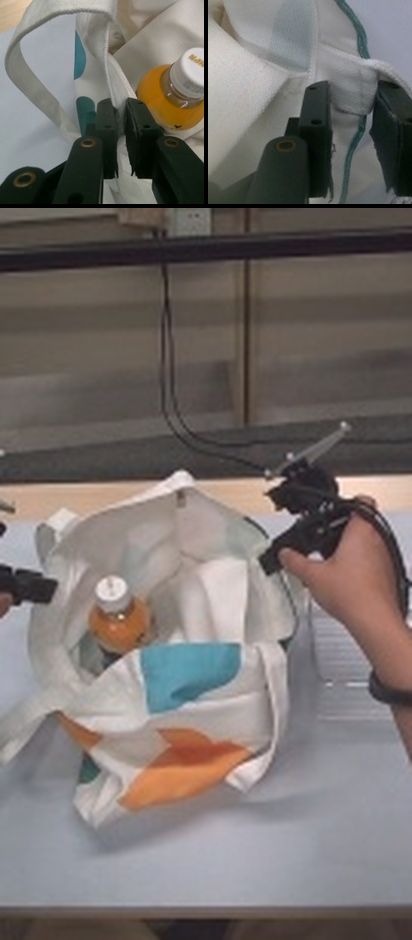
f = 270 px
How long would a straight line from the spot at 368,87 to the spot at 406,184 be? (Unit: mm) No need to be exact.
38 millimetres
What's the depth of the spot at 401,107 in this frame? (Unit: mm) No need to be exact.
83 millimetres
Quick one: depth of the spot at 406,184? (Unit: mm) No need to be exact.
78 millimetres
Could you check if the spot at 403,96 is closer to the camera than 41 millimetres? Write 1 for yes and 0 for no.
0
From the camera's point of view, which is nearer: the spot at 395,45 or the spot at 239,111?
the spot at 239,111
